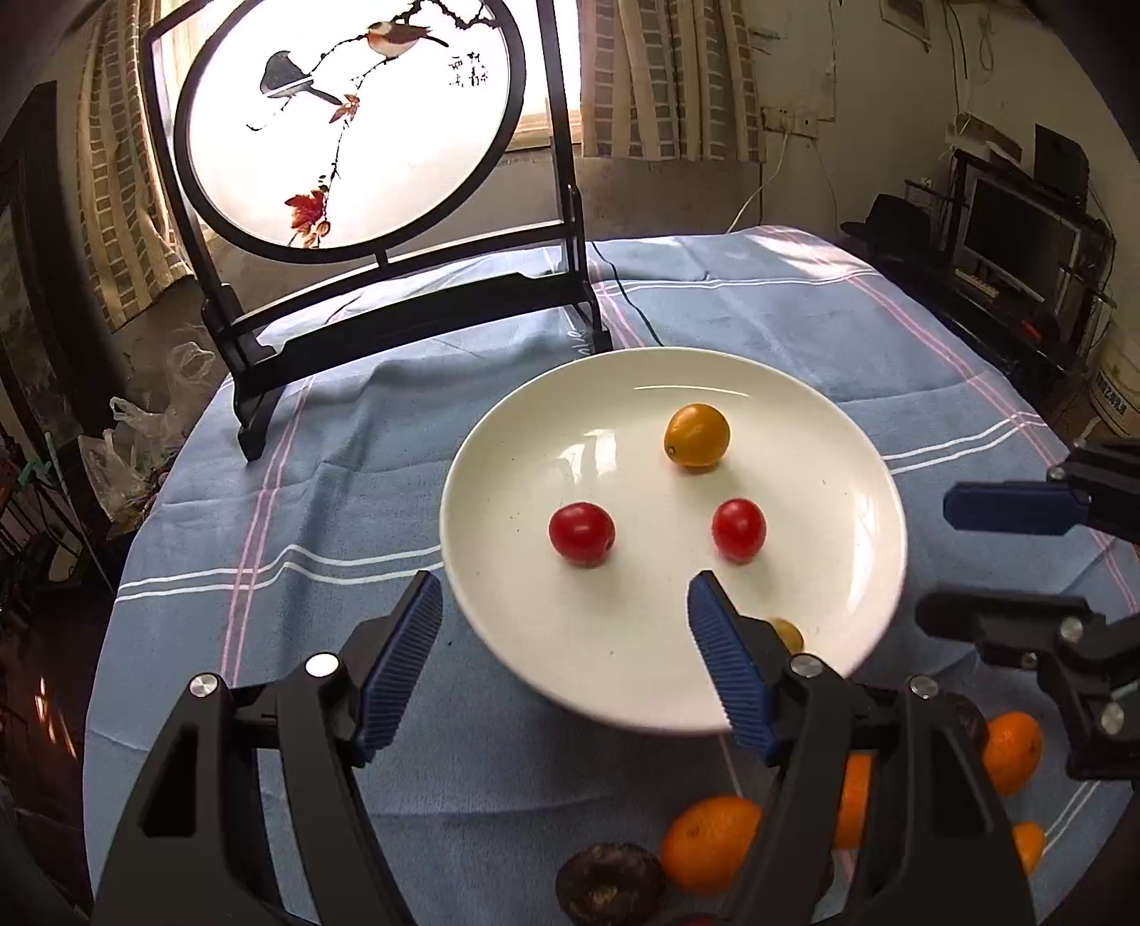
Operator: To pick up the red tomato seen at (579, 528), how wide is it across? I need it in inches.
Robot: 1.3 inches.
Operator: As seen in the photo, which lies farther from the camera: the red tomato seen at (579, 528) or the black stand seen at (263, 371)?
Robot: The black stand.
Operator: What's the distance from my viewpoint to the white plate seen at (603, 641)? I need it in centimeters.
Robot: 19.1 centimeters.
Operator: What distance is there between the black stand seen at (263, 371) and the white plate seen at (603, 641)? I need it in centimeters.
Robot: 39.8 centimeters.
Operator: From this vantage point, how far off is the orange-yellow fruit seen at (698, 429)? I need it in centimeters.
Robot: 24.1 centimeters.
